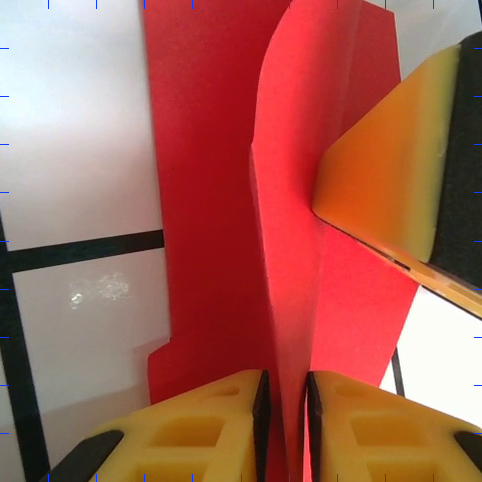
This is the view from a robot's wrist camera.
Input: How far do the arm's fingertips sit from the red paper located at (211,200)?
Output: 48 mm
